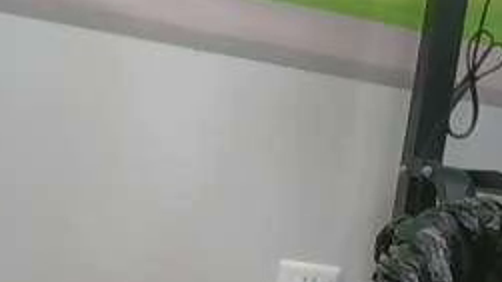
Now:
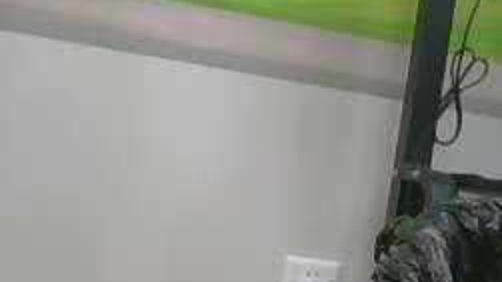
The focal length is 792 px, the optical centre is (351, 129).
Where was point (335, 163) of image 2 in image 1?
[335, 158]
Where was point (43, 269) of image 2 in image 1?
[8, 273]
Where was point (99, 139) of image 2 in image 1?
[73, 128]
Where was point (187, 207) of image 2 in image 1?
[170, 205]
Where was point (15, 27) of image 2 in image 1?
out of view
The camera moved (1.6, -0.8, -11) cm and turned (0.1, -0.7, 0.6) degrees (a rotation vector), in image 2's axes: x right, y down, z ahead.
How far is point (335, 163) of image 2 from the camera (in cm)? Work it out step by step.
Same point in image 1: (335, 158)
Lens distortion: small
With the camera's turn undone = (335, 158) rotated by (-0.1, 0.7, -0.6) degrees = (345, 159)
Disparity in x = 345 - 335 = 10 px
Pixels from centre = 345 - 351 = -6 px
Depth = (focal length * move right - pixels from centre * move ahead) / disparity = (792 * 1.6 - (-6) * (-11)) / 10 = (1267.2 - 66) / 10 = 1201.2 / 10 = 120.1 cm
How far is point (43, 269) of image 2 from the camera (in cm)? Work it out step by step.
Same point in image 1: (8, 273)
Lens distortion: small
With the camera's turn undone = (8, 273) rotated by (-0.1, 0.7, -0.6) degrees = (21, 277)
Disparity in x = 21 - 43 = -22 px
Pixels from centre = 21 - 351 = -330 px
Depth = (focal length * move right - pixels from centre * move ahead) / disparity = (792 * 1.6 - (-330) * (-11)) / (-22) = (1267.2 - 3630) / (-22) = -2362.8 / (-22) = 107.4 cm
